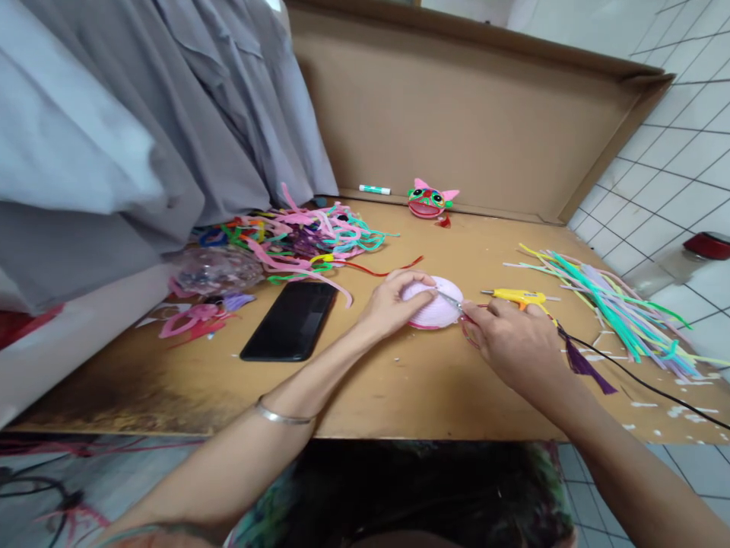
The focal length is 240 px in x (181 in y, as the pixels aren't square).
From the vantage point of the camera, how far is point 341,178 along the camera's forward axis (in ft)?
2.590

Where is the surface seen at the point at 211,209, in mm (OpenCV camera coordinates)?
(-194, -115, 388)

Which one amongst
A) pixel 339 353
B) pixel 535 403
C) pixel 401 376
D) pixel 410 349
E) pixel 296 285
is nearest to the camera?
pixel 535 403

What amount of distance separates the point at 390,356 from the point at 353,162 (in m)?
0.765

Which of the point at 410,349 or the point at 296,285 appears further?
the point at 296,285

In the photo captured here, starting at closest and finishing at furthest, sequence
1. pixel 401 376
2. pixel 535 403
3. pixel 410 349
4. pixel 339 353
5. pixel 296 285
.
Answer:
pixel 535 403, pixel 339 353, pixel 401 376, pixel 410 349, pixel 296 285

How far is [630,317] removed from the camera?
0.330 metres

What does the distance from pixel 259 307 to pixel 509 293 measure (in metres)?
0.425

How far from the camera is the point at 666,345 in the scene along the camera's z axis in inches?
10.93

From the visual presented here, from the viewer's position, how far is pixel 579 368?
287 mm

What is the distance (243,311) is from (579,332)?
55.4 cm

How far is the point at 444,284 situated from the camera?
0.310 metres

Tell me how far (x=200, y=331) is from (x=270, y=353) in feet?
0.382

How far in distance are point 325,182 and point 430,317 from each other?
20.70 inches

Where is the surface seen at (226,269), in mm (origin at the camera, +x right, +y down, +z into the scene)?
(-182, -8, 398)

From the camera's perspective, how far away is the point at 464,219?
0.680 meters

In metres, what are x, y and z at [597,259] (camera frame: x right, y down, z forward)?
(0.649, -0.055, 0.522)

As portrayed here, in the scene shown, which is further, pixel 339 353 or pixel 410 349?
pixel 410 349

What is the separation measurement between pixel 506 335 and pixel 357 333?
155mm

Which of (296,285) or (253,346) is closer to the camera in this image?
(253,346)

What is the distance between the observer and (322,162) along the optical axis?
59.7 centimetres

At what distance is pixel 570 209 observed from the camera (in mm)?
670

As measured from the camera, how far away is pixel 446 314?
304 mm
